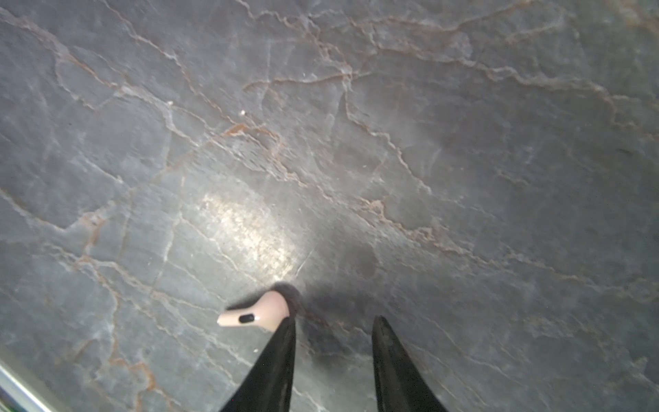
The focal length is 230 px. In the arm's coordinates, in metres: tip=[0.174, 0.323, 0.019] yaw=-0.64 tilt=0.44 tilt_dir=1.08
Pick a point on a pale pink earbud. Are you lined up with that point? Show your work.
Pale pink earbud: pixel (266, 313)
Where the gripper would land: (333, 320)
Offset right in the image ≈ -0.029 m
Offset up in the image ≈ 0.004 m
Image right, in the arm's axes = (cos(yaw), sin(yaw)) = (cos(-0.64), sin(-0.64)) = (0.802, -0.597)
Image up, in the arm's axes = (-sin(yaw), cos(yaw)) = (0.597, 0.802)
Move = offset right · image right + offset up · image up = -0.029 · (0.802, -0.597) + 0.004 · (0.597, 0.802) = (-0.021, 0.021) m
Goal = tip + move = (0.174, 0.323) + (-0.021, 0.021) = (0.153, 0.344) m
Length of the move = √((-0.021)² + 0.021²) = 0.030 m
Lined up (within 0.02 m)? 0.030 ≥ 0.02, so no
